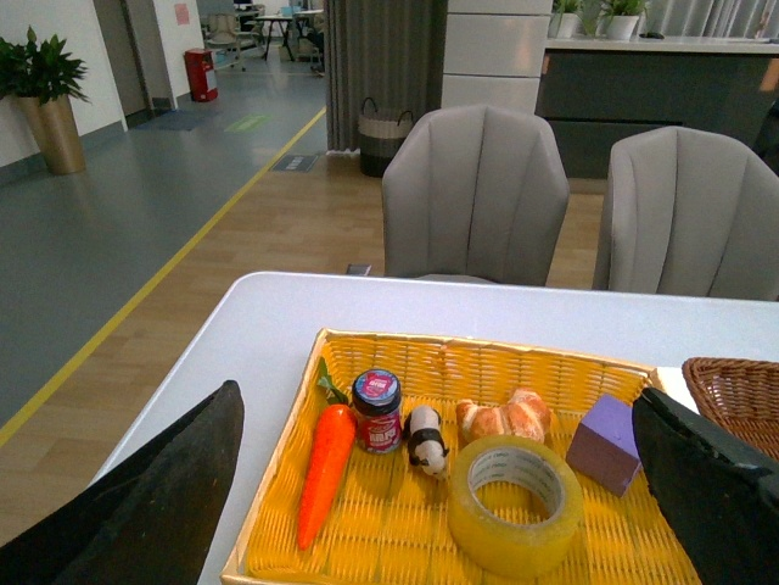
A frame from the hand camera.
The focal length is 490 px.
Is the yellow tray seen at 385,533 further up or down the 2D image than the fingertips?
Down.
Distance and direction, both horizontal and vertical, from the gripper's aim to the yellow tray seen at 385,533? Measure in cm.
1.1 centimetres to the left / 31.7 centimetres down.
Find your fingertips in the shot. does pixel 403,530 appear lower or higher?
Lower.
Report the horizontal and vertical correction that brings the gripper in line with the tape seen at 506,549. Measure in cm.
8.2 centimetres to the right / 28.2 centimetres down.
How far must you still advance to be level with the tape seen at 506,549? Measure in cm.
14.8 centimetres.
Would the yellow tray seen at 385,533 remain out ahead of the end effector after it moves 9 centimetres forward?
Yes.
